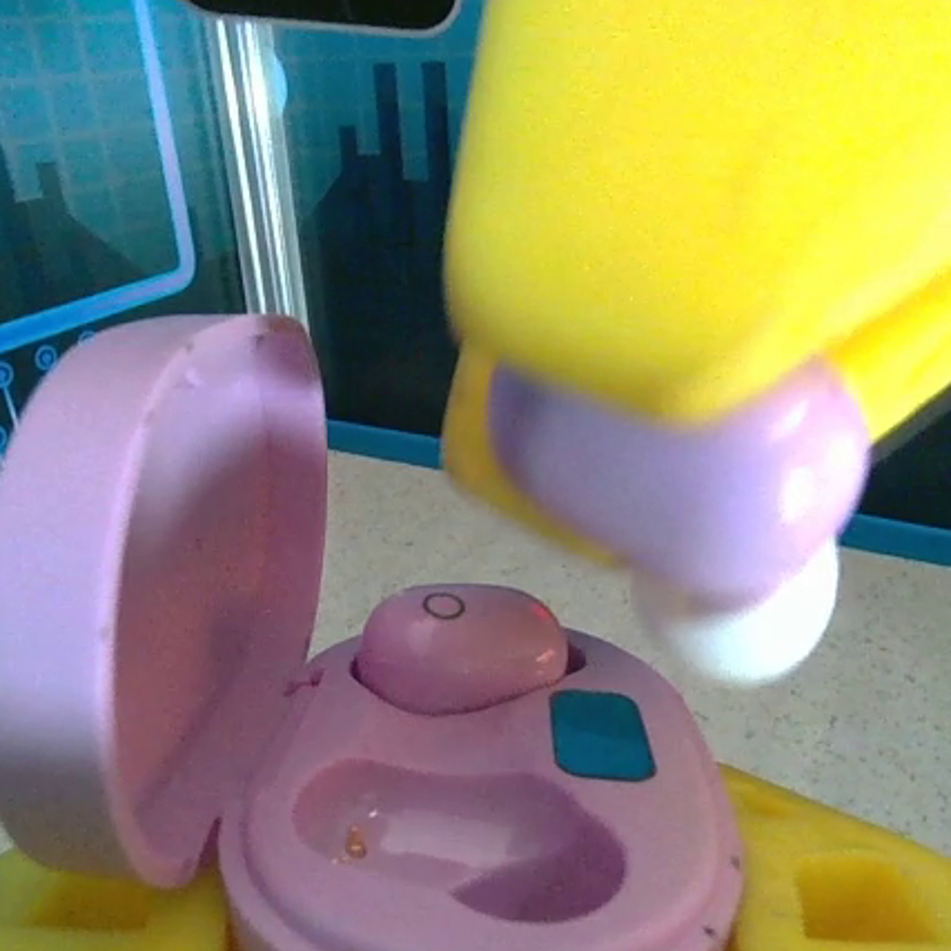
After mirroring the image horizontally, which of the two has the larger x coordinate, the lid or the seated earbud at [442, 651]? the lid
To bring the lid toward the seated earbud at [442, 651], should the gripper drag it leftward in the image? no
